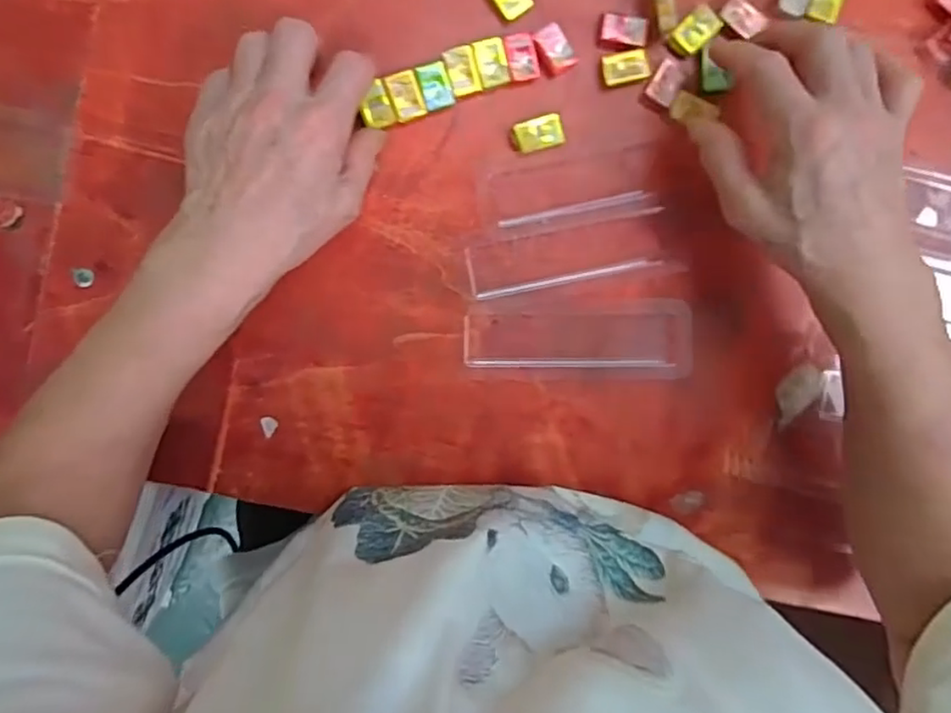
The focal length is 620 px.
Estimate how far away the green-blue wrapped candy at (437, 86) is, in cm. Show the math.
Opposite edges: (425, 63), (441, 110)
Actual size ≈ 2.7 cm
Apparent size = √((441 − 425)² + (110 − 63)²) = 50 px
Distance from the camera = focal length × actual size ÷ apparent size = 620 × 2.7 ÷ 50 = 33.5 cm
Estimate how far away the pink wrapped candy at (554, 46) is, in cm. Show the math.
Opposite edges: (542, 27), (565, 71)
Actual size ≈ 2.8 cm
Apparent size = √((565 − 542)² + (71 − 27)²) = 50 px
Distance from the camera = focal length × actual size ÷ apparent size = 620 × 2.8 ÷ 50 = 34.7 cm
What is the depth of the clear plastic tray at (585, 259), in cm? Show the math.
Opposite edges: (467, 272), (674, 235)
Actual size ≈ 12.1 cm
Apparent size = √((674 − 467)² + (272 − 235)²) = 210 px
Distance from the camera = focal length × actual size ÷ apparent size = 620 × 12.1 ÷ 210 = 35.7 cm
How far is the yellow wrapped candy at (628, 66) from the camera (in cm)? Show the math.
Opposite edges: (600, 73), (650, 63)
Actual size ≈ 2.9 cm
Apparent size = √((650 − 600)² + (73 − 63)²) = 51 px
Distance from the camera = focal length × actual size ÷ apparent size = 620 × 2.9 ÷ 51 = 35.3 cm
